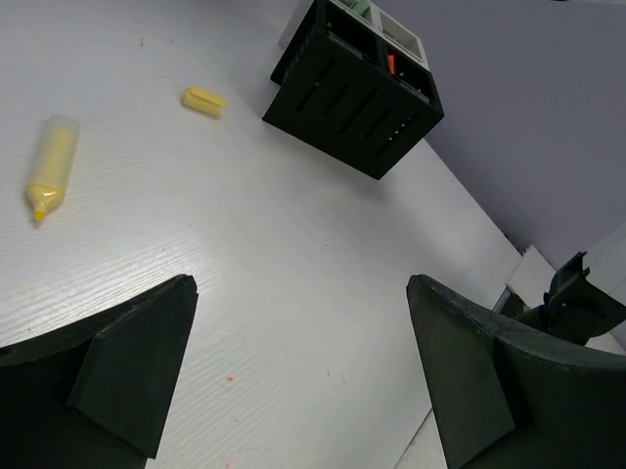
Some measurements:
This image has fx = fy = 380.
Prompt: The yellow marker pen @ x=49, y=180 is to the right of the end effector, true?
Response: no

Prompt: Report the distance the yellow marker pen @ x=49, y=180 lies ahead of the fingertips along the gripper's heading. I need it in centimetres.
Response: about 12.7 cm

